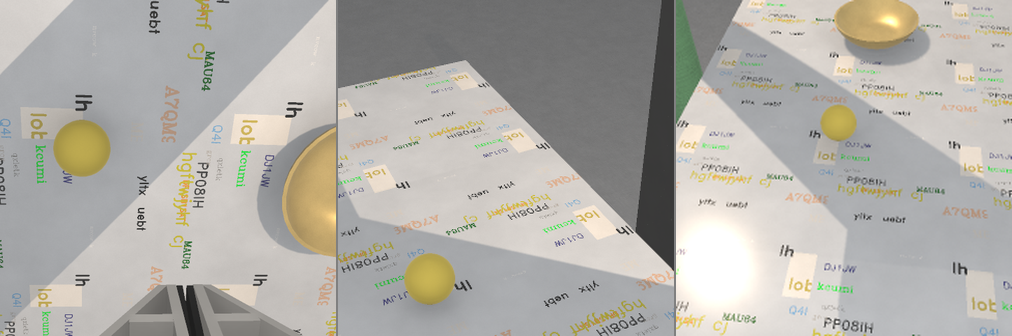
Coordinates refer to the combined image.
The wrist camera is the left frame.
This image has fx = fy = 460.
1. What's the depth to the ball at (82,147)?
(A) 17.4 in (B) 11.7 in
(B)
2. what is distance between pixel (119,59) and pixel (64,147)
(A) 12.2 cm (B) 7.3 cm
(B)
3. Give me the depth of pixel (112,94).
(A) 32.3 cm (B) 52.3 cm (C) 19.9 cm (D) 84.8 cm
(A)
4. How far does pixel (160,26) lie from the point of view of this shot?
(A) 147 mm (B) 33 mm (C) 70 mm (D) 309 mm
(D)
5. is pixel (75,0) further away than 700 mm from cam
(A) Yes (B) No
(B)
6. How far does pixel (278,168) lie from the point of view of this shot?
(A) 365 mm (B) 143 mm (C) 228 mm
(A)
